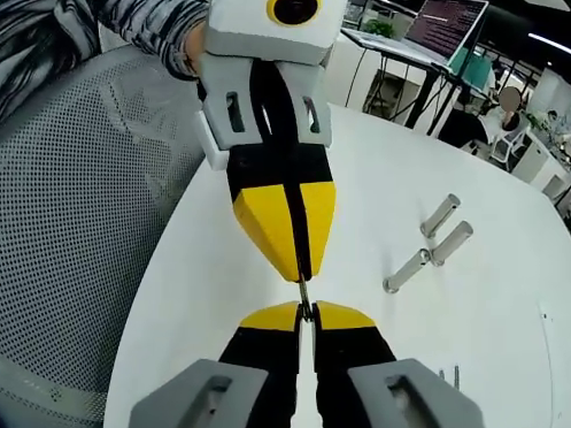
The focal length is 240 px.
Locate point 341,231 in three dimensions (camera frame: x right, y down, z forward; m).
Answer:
(0.063, 0.020, 0.267)

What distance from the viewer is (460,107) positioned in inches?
69.57

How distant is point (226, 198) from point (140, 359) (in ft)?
0.623

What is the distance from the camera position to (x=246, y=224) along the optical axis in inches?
4.43

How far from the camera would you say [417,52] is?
49.3 cm

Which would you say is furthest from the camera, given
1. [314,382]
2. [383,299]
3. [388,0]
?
[388,0]

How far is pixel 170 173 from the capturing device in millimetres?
271

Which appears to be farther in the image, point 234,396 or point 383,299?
point 383,299

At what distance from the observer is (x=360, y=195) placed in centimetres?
31.4

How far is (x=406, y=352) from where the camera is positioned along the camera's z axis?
0.596 feet

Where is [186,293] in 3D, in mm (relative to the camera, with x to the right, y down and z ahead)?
(-85, 69, 189)

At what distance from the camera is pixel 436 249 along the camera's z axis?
0.256 m

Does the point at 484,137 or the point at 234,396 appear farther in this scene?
the point at 484,137

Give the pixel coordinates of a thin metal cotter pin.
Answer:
(303, 296)

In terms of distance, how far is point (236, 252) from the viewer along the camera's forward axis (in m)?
0.226

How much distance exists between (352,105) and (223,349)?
2125mm

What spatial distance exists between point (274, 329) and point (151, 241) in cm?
21.5

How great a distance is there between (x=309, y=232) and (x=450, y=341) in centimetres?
22.2
